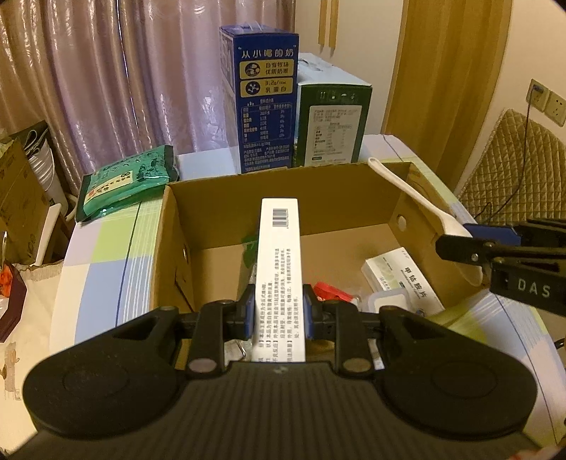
1. Depth of the long white printed carton at (280, 262) from the viewer, in inches? Reply in plain English.
Its depth is about 5.3 in.
2. Depth of the open brown cardboard box at (177, 248) from the viewer, in inches? Reply in plain English.
Its depth is about 10.9 in.
3. Depth of the point at (196, 81) from the viewer, in inches? Reply in plain English.
Its depth is about 45.6 in.
4. Depth of the point at (68, 230) from the viewer, in inches? Reply in plain English.
Its depth is about 41.6 in.
5. Depth of the point at (145, 347) from the viewer, in inches? Reply in plain English.
Its depth is about 2.5 in.
6. Depth of the point at (295, 286) from the viewer, in inches? Reply in plain English.
Its depth is about 4.9 in.
